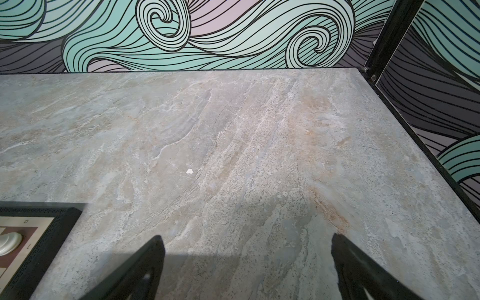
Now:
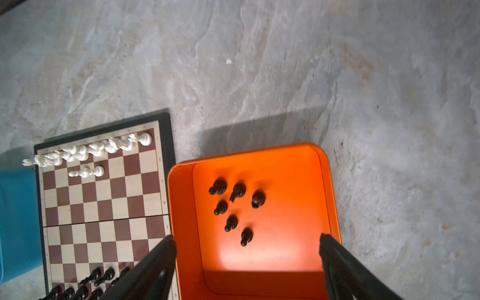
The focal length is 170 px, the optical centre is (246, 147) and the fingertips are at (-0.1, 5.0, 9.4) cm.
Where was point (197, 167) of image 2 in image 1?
out of view
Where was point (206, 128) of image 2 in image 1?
[118, 250]
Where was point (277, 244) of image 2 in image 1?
out of view
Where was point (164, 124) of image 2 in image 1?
[60, 226]
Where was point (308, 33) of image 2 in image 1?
[278, 169]
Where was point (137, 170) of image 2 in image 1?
out of view
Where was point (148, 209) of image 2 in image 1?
out of view
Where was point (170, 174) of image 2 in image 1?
out of view
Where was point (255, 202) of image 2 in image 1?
out of view
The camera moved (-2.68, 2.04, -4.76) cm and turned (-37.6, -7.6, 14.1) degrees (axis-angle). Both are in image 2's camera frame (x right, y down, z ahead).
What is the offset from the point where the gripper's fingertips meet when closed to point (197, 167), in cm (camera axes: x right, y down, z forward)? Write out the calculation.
In image 1: out of view, so can't triangulate
Depth ≈ 25.5 cm
Right of the camera ≈ -7.5 cm
Down from the camera ≈ 2.8 cm
Offset = (right, down, depth) - fingertips = (-7.5, 2.8, 25.5) - (-0.1, 5.0, 9.4) = (-7.4, -2.2, 16.1) cm
Would the fingertips close on that exact spot? no
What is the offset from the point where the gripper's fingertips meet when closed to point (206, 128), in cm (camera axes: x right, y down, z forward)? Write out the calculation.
In image 1: (118, 250)
Lens distortion: small, but non-square pixels can throw off triangulation
Depth ≈ 25.7 cm
Right of the camera ≈ -6.1 cm
Down from the camera ≈ -2.7 cm
Offset = (right, down, depth) - fingertips = (-6.1, -2.7, 25.7) - (-0.1, 5.0, 9.4) = (-6.0, -7.7, 16.3) cm
Would the fingertips close on that exact spot? no
